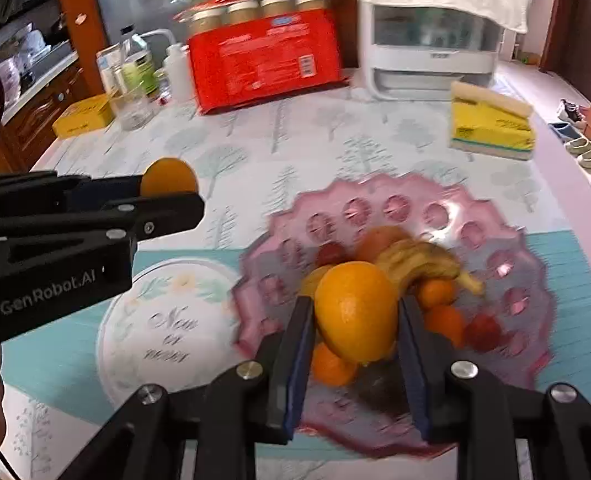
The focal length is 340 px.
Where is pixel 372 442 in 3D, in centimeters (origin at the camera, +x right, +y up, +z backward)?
(4.5, -13.6, -19.1)

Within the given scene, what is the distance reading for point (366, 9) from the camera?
450 millimetres

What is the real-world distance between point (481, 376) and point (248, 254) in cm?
24.9

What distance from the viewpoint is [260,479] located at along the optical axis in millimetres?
238

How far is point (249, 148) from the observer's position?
0.531 meters

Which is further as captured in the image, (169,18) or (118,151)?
(169,18)

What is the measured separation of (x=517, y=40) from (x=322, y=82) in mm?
3062

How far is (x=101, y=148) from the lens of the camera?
0.621 m

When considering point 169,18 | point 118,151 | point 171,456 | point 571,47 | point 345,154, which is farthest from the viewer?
point 571,47

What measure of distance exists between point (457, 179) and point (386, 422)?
1.132 feet

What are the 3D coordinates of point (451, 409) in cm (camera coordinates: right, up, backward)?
(3.5, -4.2, -6.8)

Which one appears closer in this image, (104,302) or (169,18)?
(104,302)

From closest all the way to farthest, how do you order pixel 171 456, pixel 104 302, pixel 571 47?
1. pixel 171 456
2. pixel 104 302
3. pixel 571 47

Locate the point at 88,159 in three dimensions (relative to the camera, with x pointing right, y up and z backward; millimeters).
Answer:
(-445, 157, -602)

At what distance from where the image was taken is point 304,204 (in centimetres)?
34.1

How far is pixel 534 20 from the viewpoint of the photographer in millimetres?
2064

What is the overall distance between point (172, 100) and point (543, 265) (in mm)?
773

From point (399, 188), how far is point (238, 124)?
0.356m

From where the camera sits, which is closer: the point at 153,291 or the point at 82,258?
the point at 82,258

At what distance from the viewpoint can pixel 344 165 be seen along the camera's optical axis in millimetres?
471

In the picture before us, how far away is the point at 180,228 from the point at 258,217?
27.5 cm

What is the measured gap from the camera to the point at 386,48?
1.571 ft

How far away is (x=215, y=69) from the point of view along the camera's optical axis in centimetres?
55.8
